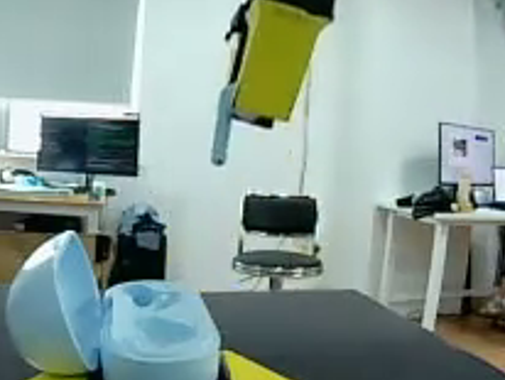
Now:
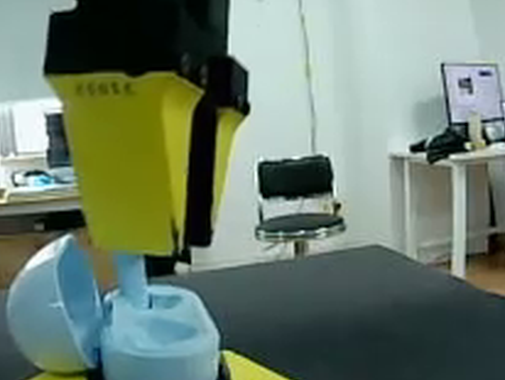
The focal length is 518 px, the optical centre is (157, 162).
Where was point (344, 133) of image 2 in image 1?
[333, 179]
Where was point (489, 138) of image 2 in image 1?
[476, 202]
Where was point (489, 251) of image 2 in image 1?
[460, 312]
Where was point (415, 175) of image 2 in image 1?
[398, 229]
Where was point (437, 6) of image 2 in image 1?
[443, 65]
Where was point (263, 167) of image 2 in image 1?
[249, 200]
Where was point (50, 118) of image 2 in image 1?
[47, 121]
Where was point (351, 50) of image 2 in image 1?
[353, 97]
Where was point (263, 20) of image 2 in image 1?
hidden
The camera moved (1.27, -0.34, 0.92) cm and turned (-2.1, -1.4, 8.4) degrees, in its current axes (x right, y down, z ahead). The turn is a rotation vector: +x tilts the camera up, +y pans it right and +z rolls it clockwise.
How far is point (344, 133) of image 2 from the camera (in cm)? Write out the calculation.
Match in image 1: (333, 179)
Lens distortion: too large to triangulate
Depth by eye ≈ 288.8 cm
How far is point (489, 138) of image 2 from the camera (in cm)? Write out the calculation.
Match in image 1: (476, 202)
Lens distortion: too large to triangulate
Depth by eye ≈ 237.5 cm
